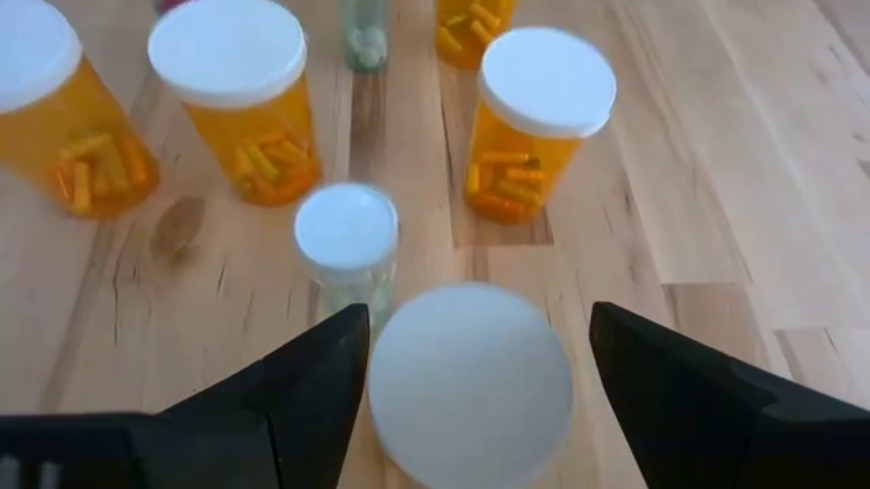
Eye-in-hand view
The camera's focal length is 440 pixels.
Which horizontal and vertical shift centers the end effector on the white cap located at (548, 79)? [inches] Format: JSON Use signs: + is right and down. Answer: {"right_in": 0.9, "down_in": -2.2}
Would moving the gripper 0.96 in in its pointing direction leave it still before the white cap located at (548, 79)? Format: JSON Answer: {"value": true}
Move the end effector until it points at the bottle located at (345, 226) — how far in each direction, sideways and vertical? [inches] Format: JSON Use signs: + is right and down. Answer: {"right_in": -1.4, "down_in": -0.8}
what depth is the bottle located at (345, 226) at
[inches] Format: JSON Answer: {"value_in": 4.4}
